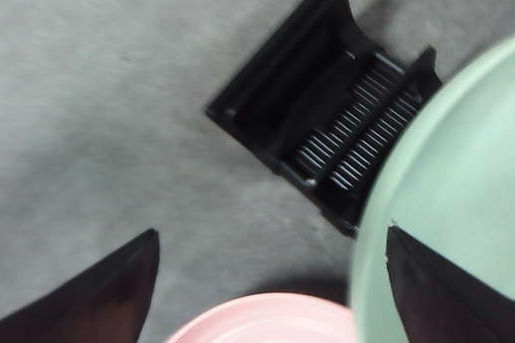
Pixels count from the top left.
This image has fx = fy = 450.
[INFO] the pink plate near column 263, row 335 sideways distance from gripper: left: 5 millimetres
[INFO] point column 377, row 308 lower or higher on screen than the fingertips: lower
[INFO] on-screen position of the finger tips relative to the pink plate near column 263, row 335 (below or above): above
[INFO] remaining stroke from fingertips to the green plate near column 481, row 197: 74 millimetres
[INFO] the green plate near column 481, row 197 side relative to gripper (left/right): right
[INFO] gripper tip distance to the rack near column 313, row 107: 180 millimetres
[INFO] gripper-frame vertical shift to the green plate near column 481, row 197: down: 27 millimetres
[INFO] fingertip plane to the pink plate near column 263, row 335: 110 millimetres
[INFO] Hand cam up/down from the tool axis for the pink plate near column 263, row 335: down
